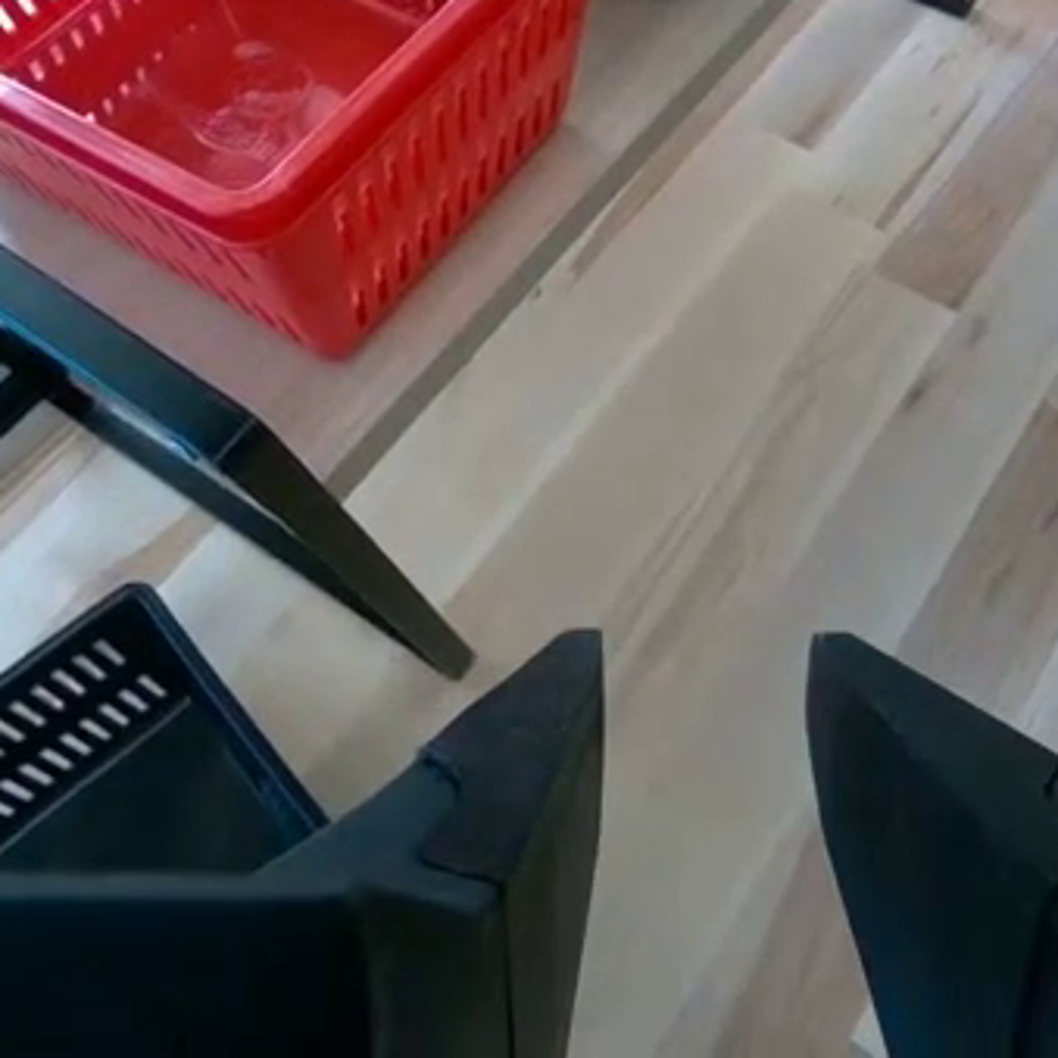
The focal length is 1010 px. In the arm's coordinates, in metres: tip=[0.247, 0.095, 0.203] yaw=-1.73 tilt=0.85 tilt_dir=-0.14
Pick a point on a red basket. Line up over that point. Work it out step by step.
Red basket: pixel (273, 95)
Going straight down, the gripper lands at: (685, 921)
Error right in the image ≈ -0.102 m
Error up in the image ≈ 0.175 m
Image right, in the arm's axes = (cos(yaw), sin(yaw)) = (cos(-1.73), sin(-1.73)) = (-0.159, -0.987)
Image up, in the arm's axes = (-sin(yaw), cos(yaw)) = (0.987, -0.159)
Move = error right · image right + error up · image up = -0.102 · (-0.159, -0.987) + 0.175 · (0.987, -0.159) = (0.189, 0.073) m
Target = tip + move = (0.247, 0.095) + (0.189, 0.073) = (0.436, 0.168) m
Length of the move = √(0.189² + 0.073²) = 0.203 m
Already lined up (within 0.02 m)? 0.203 ≥ 0.02, so no
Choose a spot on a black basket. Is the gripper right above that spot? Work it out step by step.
Black basket: pixel (101, 766)
Going straight down, the gripper lands at: (685, 921)
Error right in the image ≈ -0.187 m
Error up in the image ≈ 0.045 m
Image right, in the arm's axes = (cos(yaw), sin(yaw)) = (cos(-1.73), sin(-1.73)) = (-0.159, -0.987)
Image up, in the arm's axes = (-sin(yaw), cos(yaw)) = (0.987, -0.159)
Move = error right · image right + error up · image up = -0.187 · (-0.159, -0.987) + 0.045 · (0.987, -0.159) = (0.074, 0.177) m
Target = tip + move = (0.247, 0.095) + (0.074, 0.177) = (0.321, 0.272) m
Length of the move = √(0.074² + 0.177²) = 0.192 m
Lined up (within 0.02 m)? 0.192 ≥ 0.02, so no
